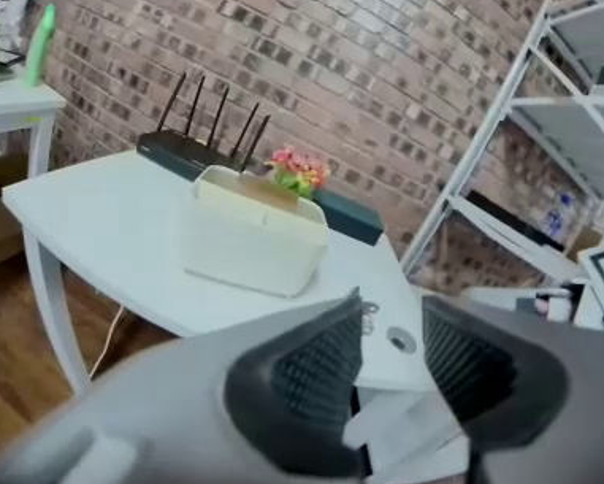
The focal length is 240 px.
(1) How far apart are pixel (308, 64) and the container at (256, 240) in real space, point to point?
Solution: 61.4cm
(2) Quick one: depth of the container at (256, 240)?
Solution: 33.2cm
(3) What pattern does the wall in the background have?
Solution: The wall has a brick pattern in mixed reddish-brown, pale and dark tones.
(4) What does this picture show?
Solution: A gripper's dark-padded jaws reach toward a white table holding a cream container, a black device with several antennas and some pink and yellow flowers, in front of a brick wall.
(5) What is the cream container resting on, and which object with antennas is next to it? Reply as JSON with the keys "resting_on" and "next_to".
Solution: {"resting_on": "white table", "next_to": "black router-like device"}
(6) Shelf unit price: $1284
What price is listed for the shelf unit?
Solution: The listed price for the shelf unit is $1284.
